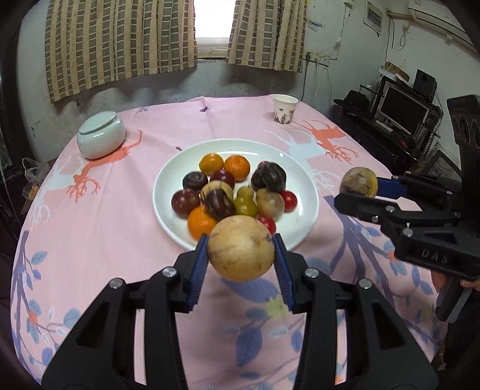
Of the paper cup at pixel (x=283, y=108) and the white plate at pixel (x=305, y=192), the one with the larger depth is the paper cup.
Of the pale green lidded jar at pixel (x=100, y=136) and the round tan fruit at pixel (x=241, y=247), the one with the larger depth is the pale green lidded jar.
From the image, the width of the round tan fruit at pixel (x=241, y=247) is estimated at 38 mm.
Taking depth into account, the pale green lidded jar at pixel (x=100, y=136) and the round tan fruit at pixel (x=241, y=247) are 420 mm apart.
